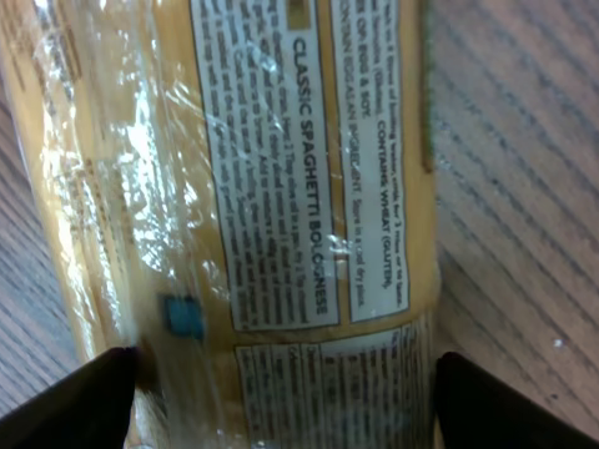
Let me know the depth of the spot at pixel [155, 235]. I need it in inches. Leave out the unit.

2.8

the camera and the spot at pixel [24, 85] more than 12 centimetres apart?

nope

